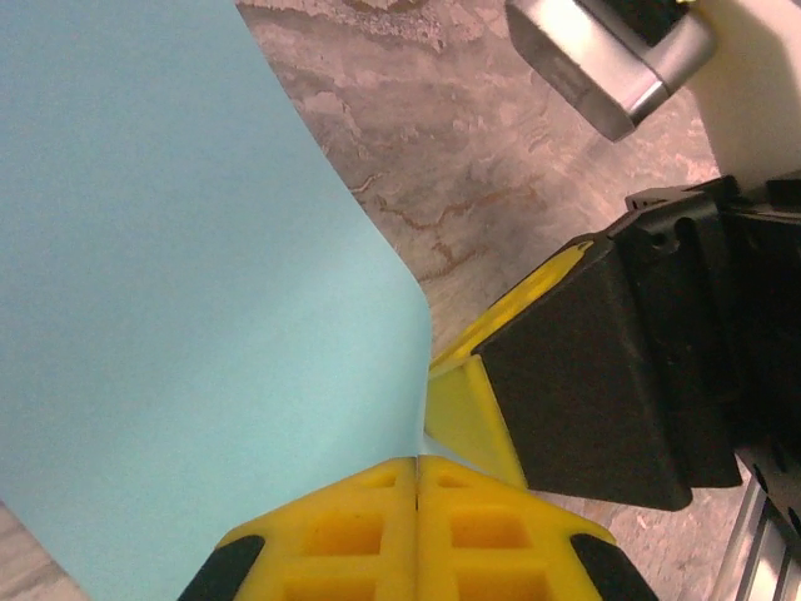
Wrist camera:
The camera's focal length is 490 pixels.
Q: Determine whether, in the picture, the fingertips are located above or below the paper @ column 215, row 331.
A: The fingertips appear below the paper @ column 215, row 331 in the picture.
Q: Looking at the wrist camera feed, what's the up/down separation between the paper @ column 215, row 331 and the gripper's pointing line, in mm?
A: Offset is 14 millimetres up.
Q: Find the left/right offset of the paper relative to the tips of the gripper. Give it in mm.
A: Best guess: 48 millimetres to the left.
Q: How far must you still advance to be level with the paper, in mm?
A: 35 millimetres ahead.
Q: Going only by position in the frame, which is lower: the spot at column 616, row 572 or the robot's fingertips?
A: In the frame, the spot at column 616, row 572 appears lower than the robot's fingertips.
